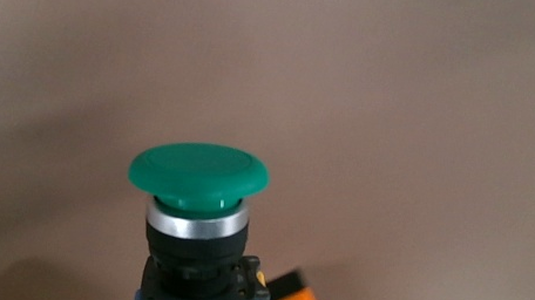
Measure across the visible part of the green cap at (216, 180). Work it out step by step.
Actual size ≈ 3.7 cm
Endpoints: (130, 167), (265, 188)
Apparent size = √((265 - 130)² + (188 - 167)²) = 137 px
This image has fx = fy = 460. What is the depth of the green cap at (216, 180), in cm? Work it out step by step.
Depth = focal length · actual size / apparent size = 460 · 3.7 / 137 = 12.4 cm
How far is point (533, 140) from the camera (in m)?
0.400
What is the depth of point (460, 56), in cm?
36.0
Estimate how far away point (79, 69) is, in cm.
33.7
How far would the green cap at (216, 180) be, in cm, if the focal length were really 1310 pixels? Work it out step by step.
Depth = focal length · actual size / apparent size = 1310 · 3.7 / 137 = 35.4 cm
